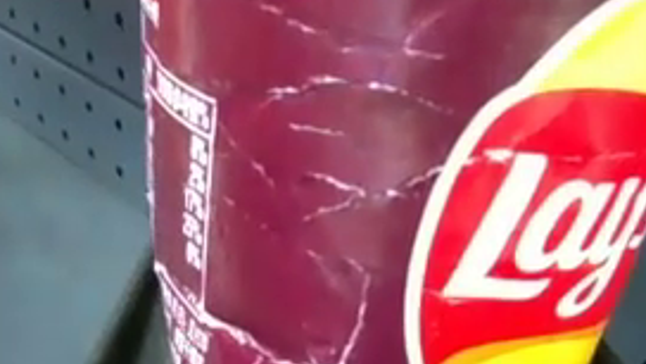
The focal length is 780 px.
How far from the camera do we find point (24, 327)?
0.916 feet

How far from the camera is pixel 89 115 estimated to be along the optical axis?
1.268ft

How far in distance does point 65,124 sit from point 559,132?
37.8cm

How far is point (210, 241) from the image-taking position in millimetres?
63

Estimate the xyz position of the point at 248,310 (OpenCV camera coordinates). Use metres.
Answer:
(-0.006, 0.011, 0.063)

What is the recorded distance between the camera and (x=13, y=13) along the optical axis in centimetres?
42.2

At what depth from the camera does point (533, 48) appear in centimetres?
5.0

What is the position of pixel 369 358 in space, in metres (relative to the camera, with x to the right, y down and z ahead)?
(0.004, 0.014, 0.062)

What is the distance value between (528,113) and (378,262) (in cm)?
1.5

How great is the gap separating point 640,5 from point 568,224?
0.052 feet

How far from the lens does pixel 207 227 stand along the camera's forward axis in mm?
63

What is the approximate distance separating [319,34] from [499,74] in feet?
0.038

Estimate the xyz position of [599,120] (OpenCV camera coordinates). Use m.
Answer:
(0.018, -0.004, 0.054)

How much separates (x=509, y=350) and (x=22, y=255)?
0.966 feet

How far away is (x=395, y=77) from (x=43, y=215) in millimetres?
328

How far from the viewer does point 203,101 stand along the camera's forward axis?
0.059 m

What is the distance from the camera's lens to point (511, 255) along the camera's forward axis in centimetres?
5.8

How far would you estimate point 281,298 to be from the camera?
0.061m
